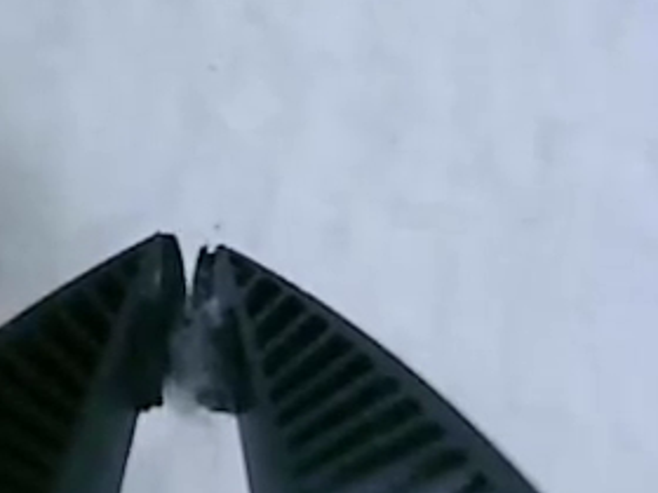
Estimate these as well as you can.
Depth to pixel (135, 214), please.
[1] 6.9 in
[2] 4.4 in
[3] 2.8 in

[1]

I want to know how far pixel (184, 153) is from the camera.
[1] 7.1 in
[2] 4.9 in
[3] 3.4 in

[1]

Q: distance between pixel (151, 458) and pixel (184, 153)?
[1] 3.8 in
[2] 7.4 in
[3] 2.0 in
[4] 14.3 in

[3]

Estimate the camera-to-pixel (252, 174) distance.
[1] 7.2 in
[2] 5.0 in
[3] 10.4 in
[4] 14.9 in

[1]

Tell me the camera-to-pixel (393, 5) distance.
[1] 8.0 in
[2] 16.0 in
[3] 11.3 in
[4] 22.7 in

[1]

